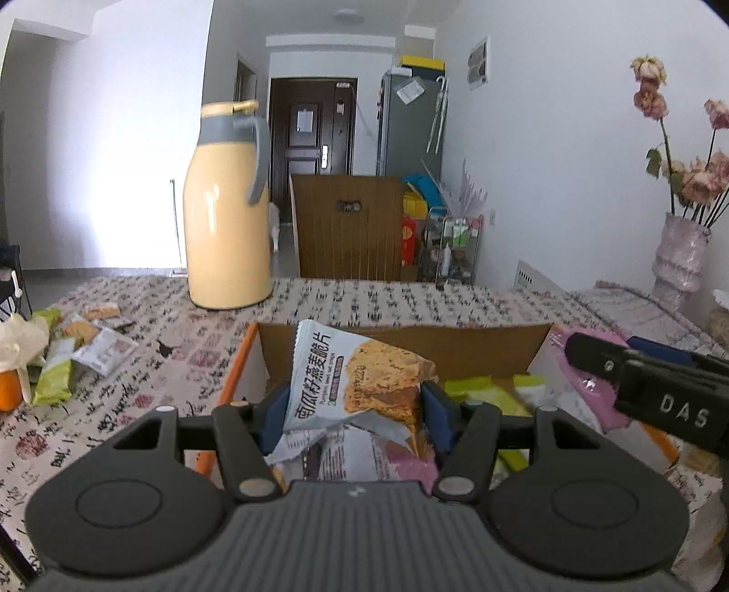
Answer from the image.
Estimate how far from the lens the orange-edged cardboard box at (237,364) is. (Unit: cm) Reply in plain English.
About 24.9 cm from the camera.
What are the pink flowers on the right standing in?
A pale, textured vase.
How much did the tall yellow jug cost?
I can't tell its price from the photo.
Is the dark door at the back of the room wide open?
No, it's shut.
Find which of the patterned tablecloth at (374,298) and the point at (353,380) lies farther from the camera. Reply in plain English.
That would be the patterned tablecloth.
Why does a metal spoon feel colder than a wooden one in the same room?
Metal conducts heat away from your hand faster than wood does.
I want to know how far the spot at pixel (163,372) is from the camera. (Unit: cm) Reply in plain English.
It's about 33.6 cm away.
